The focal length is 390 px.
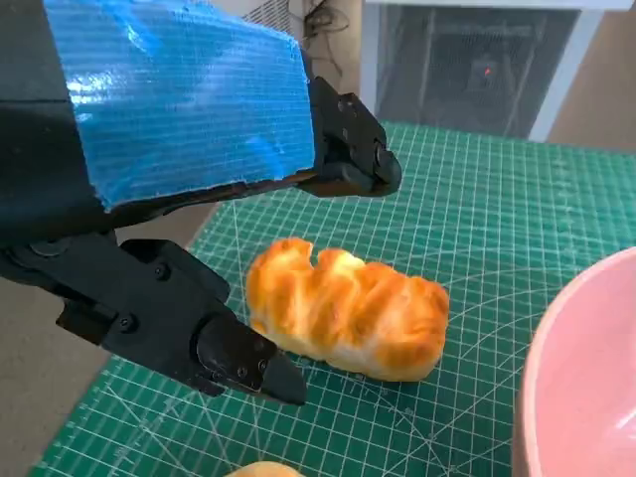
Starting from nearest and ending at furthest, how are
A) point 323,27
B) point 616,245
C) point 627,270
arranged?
1. point 627,270
2. point 616,245
3. point 323,27

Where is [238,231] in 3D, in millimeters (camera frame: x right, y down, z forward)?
(-58, -7, 289)

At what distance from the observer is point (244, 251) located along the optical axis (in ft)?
0.902

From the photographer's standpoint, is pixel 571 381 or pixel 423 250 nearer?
pixel 571 381

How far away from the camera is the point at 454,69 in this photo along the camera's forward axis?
1.177 metres

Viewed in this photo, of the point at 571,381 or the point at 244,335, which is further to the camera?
the point at 571,381

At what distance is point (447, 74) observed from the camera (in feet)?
3.918

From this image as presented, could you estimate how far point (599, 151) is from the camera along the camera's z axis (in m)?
0.332

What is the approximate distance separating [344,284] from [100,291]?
0.140m

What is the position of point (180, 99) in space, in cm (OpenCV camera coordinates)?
(-2.2, -2.2, 6.2)

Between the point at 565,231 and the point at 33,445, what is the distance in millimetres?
348

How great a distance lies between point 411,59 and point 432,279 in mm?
1132

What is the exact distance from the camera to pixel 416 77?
1234mm

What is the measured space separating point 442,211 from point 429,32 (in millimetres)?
1042

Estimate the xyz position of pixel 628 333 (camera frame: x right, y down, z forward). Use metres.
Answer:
(0.130, 0.039, 0.161)

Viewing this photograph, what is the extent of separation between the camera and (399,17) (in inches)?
43.94

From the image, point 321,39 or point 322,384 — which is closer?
point 322,384

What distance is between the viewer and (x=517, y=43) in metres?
1.069

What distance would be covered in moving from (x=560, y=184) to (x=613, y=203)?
0.038 meters

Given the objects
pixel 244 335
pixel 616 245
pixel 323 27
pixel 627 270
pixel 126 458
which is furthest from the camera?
pixel 323 27

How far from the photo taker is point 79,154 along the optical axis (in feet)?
0.176

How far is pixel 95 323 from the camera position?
7.4 cm

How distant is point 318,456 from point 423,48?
1.232 metres
